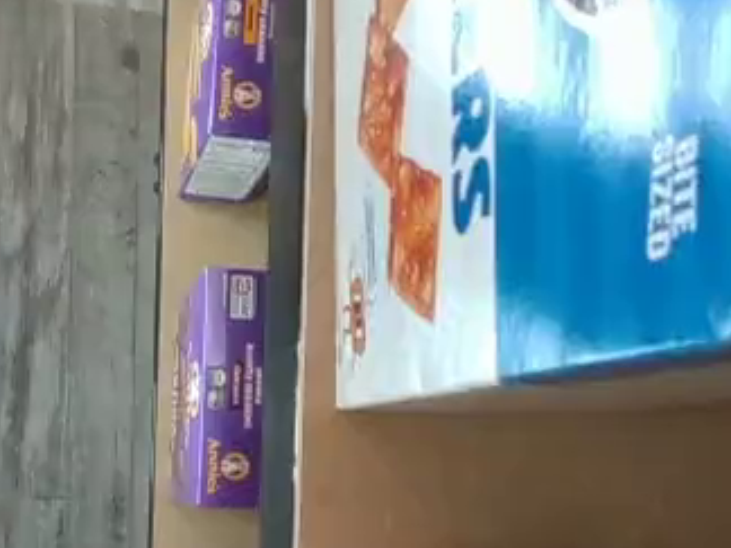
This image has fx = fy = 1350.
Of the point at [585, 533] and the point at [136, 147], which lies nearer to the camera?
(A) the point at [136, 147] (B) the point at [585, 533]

B

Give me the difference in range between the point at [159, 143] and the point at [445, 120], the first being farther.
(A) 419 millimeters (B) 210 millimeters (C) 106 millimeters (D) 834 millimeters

D

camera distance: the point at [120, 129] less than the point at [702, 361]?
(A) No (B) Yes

A

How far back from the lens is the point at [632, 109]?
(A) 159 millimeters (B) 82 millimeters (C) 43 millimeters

A

